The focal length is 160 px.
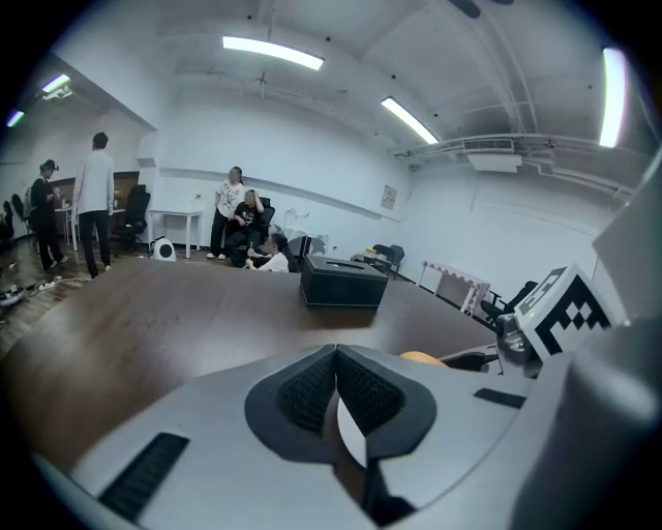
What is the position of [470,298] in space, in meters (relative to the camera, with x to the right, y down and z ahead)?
(2.104, 0.511, 1.954)

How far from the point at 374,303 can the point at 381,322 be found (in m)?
0.073

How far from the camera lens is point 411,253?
13.455 feet

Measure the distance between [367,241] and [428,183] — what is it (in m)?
2.355

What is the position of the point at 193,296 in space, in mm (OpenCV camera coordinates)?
(-333, 74, 296)

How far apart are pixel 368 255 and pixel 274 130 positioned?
3.053 m

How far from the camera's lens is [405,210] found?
4240 millimetres

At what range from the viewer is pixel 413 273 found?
4014mm

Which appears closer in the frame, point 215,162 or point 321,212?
point 215,162

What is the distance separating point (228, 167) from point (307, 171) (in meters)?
1.597

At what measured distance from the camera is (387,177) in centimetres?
374.7

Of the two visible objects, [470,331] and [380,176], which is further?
[380,176]

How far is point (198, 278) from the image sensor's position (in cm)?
36.5

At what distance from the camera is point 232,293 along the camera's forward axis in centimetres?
35.8

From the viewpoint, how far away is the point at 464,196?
2.818m

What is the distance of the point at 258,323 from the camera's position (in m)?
0.290

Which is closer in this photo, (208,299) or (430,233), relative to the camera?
(208,299)

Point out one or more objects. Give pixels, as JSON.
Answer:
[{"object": "plate", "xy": [352, 436]}, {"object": "box", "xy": [342, 282]}]
